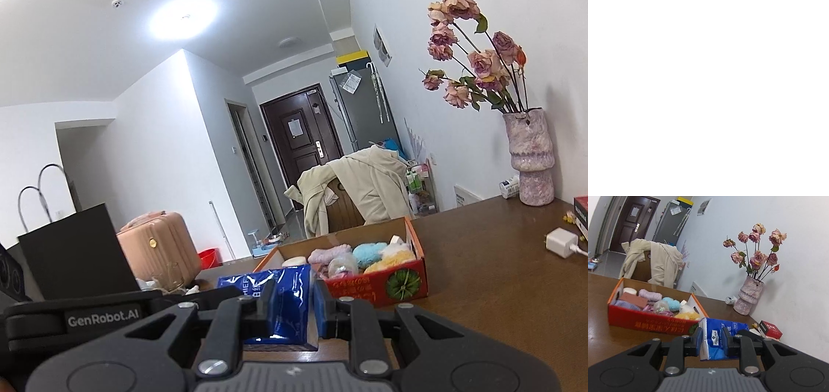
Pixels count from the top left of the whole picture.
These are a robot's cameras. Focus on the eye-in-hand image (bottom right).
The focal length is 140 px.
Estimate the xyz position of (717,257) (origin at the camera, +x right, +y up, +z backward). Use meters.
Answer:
(0.093, 0.376, -1.382)

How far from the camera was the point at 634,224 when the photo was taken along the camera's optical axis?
11.856 ft

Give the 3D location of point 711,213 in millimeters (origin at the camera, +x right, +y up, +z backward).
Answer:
(31, 1186, -1753)

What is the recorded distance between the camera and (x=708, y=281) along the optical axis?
1444 millimetres

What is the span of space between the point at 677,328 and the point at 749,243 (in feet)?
2.953

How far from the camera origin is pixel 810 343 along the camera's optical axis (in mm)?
509

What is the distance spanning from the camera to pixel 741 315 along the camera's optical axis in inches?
33.04

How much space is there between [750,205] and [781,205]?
381 mm

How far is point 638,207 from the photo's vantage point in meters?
3.391

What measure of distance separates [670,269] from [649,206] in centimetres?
394.6

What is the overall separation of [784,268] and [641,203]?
15.488 ft

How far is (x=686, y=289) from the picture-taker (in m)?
1.876

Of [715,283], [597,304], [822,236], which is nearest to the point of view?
[597,304]

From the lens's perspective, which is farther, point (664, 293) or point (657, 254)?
point (657, 254)

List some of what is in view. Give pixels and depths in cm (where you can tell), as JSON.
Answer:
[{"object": "brown bench", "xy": [591, 328]}, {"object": "blue plastic-wrapped tissue pack", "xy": [722, 337]}, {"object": "red cardboard box", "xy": [648, 321], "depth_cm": 35.5}]

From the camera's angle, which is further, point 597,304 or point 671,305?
point 671,305

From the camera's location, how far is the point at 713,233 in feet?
5.159

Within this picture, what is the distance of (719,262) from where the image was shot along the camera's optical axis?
1338 millimetres
